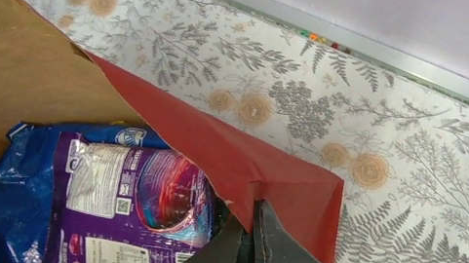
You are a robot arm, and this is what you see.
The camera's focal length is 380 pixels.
The left-right offset of the blue packet near 19,194 with respect to the end effector is 204 mm to the left.
The approach depth from the fingertips to the purple packet near 132,206 is about 74 mm.
The blue packet near 19,194 lies at roughly 327 mm from the camera.
To be in line with the purple packet near 132,206, the fingertips should slide 92 mm to the left.
